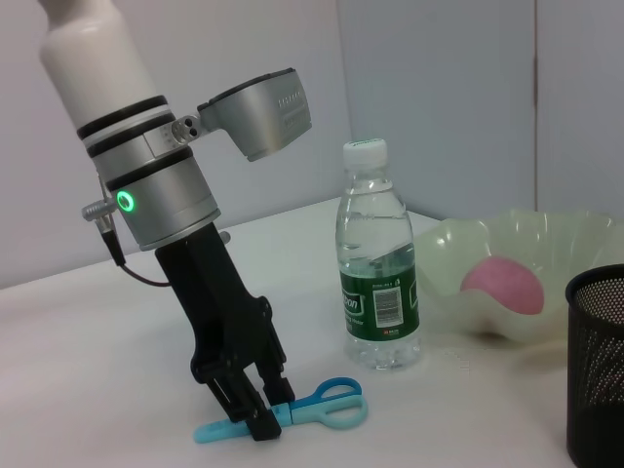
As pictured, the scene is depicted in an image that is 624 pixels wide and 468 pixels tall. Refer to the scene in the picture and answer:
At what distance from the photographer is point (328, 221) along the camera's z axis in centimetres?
86.4

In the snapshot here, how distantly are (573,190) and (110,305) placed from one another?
0.508 meters

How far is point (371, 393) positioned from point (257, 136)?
214mm

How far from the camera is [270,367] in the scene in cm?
42.2

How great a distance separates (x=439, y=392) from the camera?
433 mm

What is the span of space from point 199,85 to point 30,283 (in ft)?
1.138

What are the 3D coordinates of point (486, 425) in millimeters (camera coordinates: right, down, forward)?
(110, 125, 391)

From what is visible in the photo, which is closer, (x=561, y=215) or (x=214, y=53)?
(x=561, y=215)

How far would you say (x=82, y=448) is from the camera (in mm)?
424

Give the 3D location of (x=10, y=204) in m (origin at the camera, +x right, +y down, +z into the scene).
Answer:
(-0.396, -0.040, 0.766)

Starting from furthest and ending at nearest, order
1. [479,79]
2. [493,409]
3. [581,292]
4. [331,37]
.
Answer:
1. [331,37]
2. [479,79]
3. [493,409]
4. [581,292]

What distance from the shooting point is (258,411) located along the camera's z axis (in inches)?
15.27

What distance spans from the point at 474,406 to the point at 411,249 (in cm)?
12.1

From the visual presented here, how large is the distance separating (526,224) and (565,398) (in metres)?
0.232

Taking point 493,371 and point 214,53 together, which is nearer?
point 493,371

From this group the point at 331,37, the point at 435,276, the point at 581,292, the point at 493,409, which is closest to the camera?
the point at 581,292

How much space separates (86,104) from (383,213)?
21.2 centimetres

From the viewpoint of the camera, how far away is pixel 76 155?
0.785 metres

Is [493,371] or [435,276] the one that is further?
[435,276]

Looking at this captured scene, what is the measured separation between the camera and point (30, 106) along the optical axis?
746mm

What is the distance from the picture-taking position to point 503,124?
0.648 meters

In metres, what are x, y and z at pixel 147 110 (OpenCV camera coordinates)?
(-0.099, -0.072, 0.344)

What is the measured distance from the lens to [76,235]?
31.95 inches
